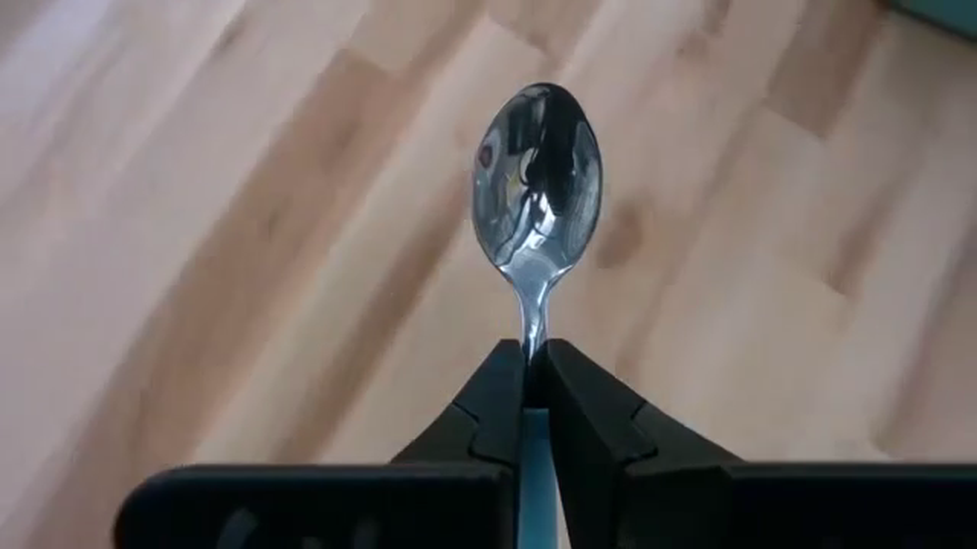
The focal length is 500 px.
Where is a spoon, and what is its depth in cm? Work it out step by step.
Pixel: (538, 159)
Edges: (473, 224), (596, 224)
Apparent size = 596 - 473 = 123 px
Physical size ≈ 2.6 cm
Distance = focal length × physical size / apparent size = 500 × 2.6 / 123 = 10.6 cm
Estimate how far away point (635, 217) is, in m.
0.22
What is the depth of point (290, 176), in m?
0.20
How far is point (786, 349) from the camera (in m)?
0.22
